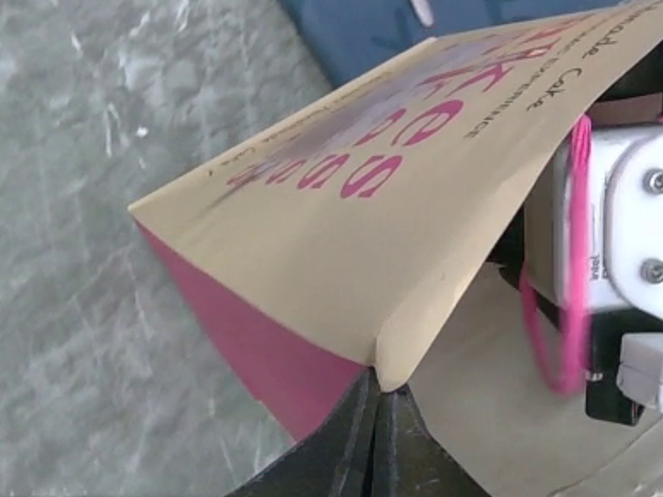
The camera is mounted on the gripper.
In three-dimensional space, how far apart are the spot at pixel (393, 149) and the spot at pixel (319, 252) in inches? Format: JSON

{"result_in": 1.7}

Which would the camera see as farther away: the spot at pixel (459, 232) or the spot at pixel (540, 0)? Format: JSON

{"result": "spot at pixel (540, 0)"}

Between the spot at pixel (459, 232) and the spot at pixel (506, 0), how far is it in inches? Format: JSON

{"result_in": 17.1}

Need depth of the spot at pixel (393, 149) from the camera. Give it in inches. Format: JSON

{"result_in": 7.7}

I need to know which is nearer the camera, the spot at pixel (173, 24) or the spot at pixel (470, 494). Format: JSON

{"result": "spot at pixel (470, 494)"}

What distance is the spot at pixel (319, 252) from the camera at in inches? Format: JSON

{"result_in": 6.8}

What is the depth value of the spot at pixel (506, 0) in inches? Format: JSON

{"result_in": 20.6}

